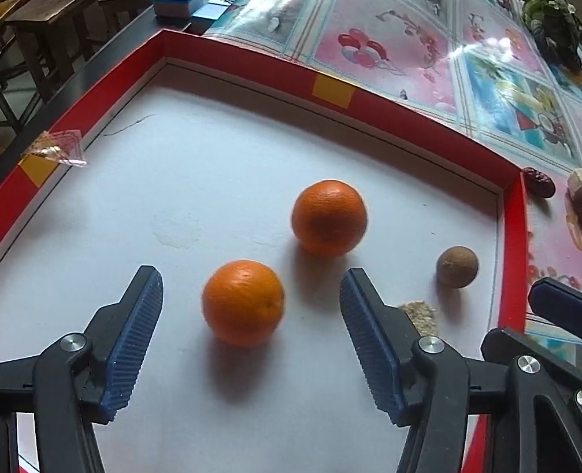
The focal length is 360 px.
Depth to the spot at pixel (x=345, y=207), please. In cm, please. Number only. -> 15.1
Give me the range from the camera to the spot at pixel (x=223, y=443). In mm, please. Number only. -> 129
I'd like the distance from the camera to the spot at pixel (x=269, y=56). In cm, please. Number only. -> 20.0
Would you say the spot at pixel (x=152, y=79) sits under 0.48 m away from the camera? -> Yes
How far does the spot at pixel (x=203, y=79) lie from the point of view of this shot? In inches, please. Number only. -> 8.6
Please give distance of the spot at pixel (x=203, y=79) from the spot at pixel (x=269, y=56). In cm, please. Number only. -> 5.0
